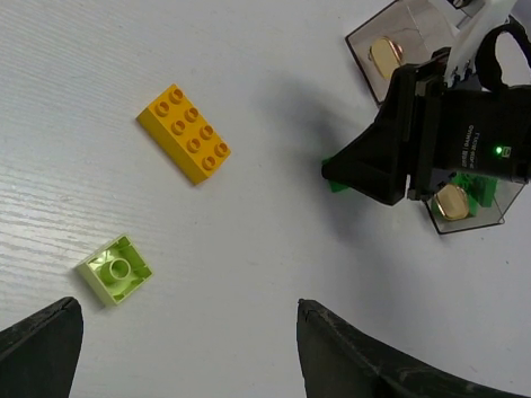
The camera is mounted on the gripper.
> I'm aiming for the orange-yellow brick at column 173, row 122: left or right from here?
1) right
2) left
2) left
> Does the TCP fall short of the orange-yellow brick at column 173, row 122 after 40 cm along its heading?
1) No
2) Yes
1) No
